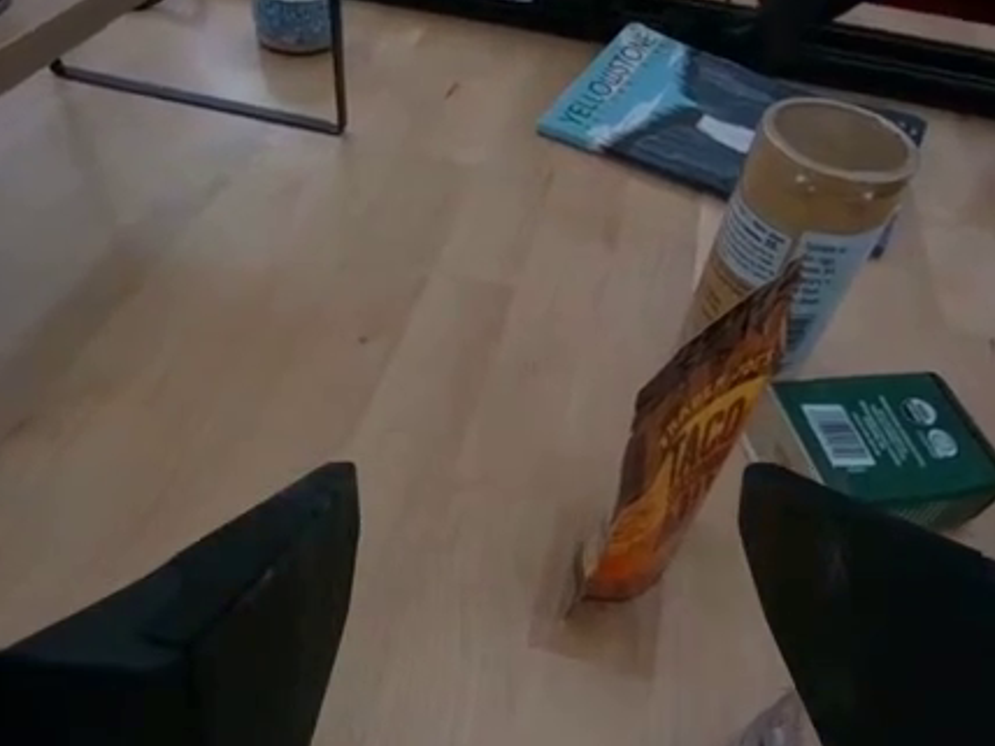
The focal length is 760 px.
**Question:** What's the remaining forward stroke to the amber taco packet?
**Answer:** 3.8 in

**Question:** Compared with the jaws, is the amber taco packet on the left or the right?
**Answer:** right

